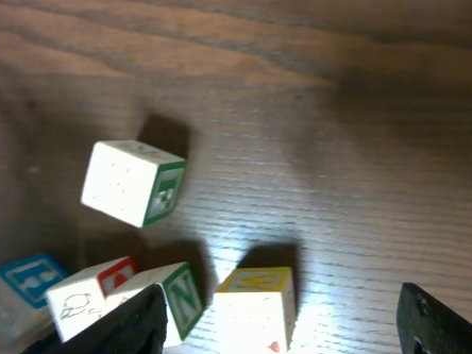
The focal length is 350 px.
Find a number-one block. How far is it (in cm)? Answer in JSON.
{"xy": [134, 174], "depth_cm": 14.5}
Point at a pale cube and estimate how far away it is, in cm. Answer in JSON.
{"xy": [78, 297], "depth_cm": 16.2}
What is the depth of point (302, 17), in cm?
15.3
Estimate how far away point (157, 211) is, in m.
0.160
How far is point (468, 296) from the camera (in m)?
0.157
